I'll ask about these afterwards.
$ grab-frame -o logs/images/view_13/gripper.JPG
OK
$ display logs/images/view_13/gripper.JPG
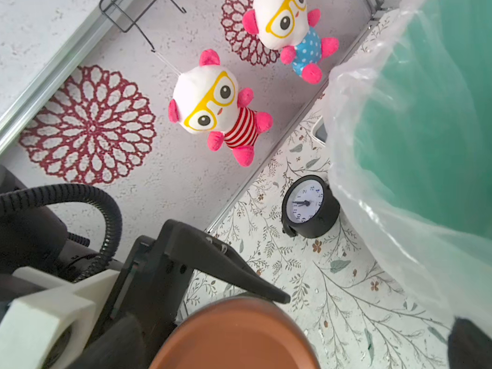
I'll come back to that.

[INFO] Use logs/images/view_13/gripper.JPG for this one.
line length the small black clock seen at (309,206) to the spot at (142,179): 37.3cm
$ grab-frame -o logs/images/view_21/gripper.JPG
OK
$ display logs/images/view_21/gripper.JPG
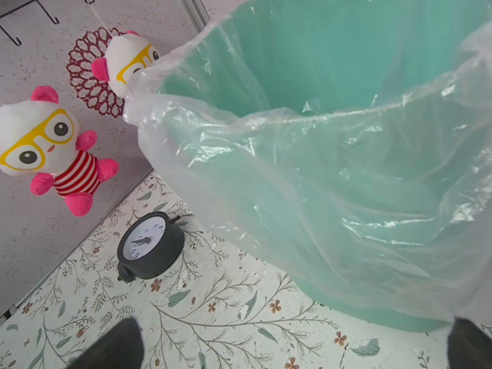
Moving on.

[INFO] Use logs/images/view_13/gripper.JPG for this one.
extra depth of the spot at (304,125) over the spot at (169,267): 41.5cm
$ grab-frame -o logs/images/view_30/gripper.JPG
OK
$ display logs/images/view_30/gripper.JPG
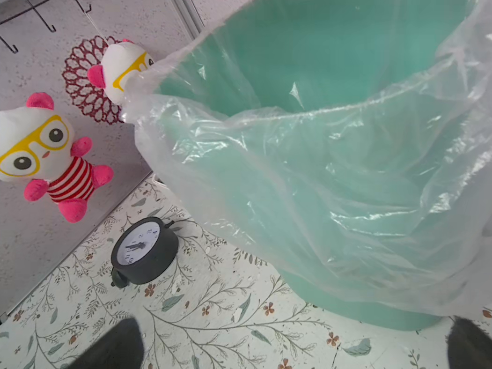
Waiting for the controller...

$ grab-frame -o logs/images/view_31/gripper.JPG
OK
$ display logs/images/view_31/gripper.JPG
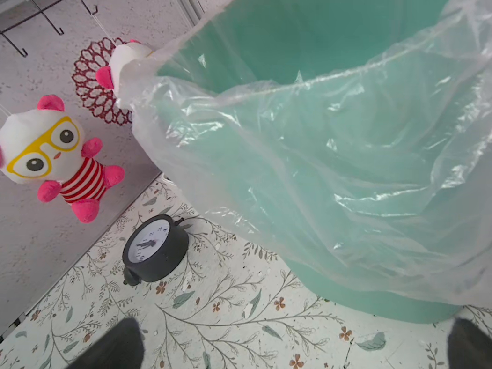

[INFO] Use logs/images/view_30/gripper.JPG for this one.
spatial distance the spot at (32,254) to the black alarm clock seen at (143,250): 32.1cm
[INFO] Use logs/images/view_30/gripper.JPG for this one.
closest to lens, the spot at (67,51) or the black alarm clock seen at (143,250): The black alarm clock seen at (143,250)
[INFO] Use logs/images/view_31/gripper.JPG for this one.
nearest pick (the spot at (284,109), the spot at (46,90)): The spot at (284,109)
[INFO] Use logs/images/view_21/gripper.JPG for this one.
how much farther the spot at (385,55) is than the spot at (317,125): 15.9cm
